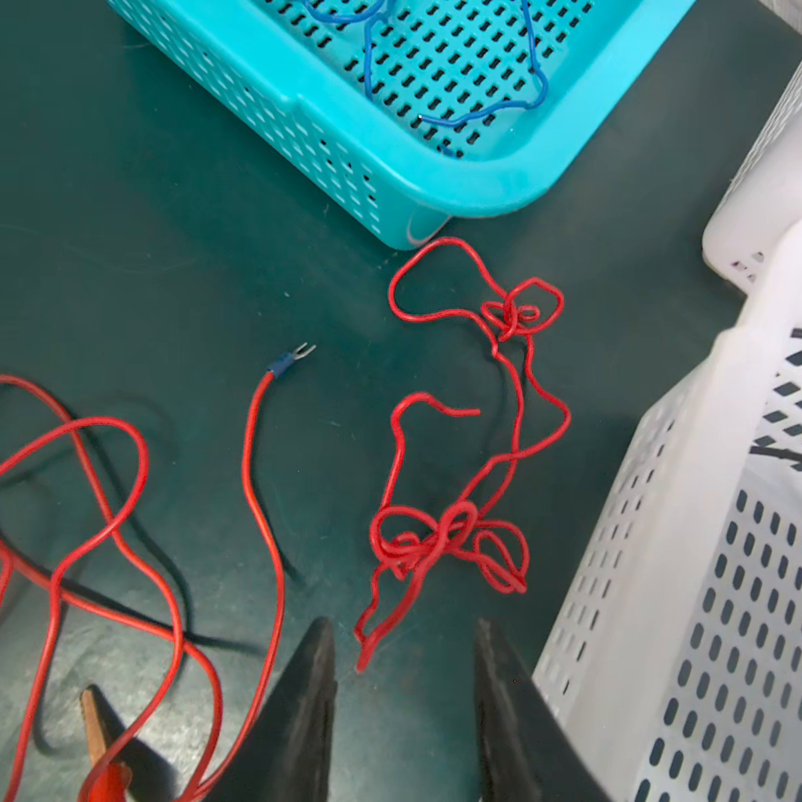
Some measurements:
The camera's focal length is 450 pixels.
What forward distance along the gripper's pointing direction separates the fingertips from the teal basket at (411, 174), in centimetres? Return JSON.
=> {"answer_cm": 6.4}
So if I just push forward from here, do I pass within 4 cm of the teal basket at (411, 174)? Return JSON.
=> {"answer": false}
